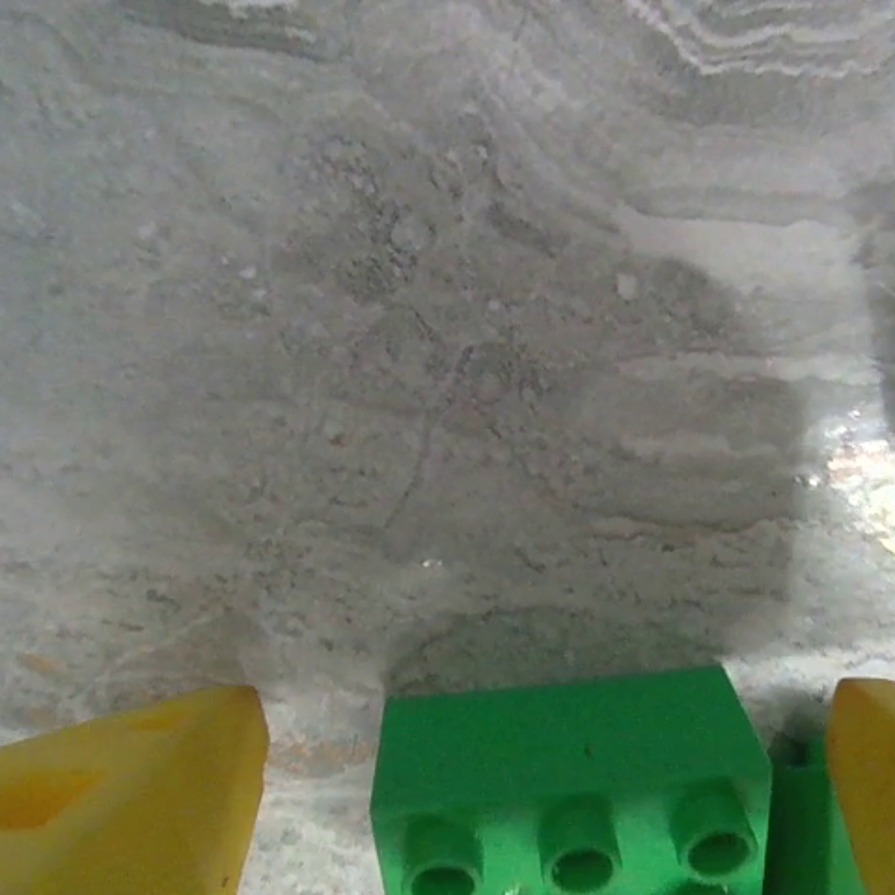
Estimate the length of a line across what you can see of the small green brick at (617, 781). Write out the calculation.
Physical span ≈ 4.8 cm
Edges: (375, 781), (771, 781)
Apparent span = 771 - 375 = 396 px
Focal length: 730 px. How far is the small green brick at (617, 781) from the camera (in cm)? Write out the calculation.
Distance from the camera = focal length × physical span / apparent span = 730 × 4.8 / 396 = 8.8 cm
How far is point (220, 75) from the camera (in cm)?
7.1
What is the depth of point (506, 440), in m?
0.09
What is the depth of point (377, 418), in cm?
8.6
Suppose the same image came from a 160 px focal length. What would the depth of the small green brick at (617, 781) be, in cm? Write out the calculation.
Distance from the camera = focal length × physical span / apparent span = 160 × 4.8 / 396 = 1.9 cm
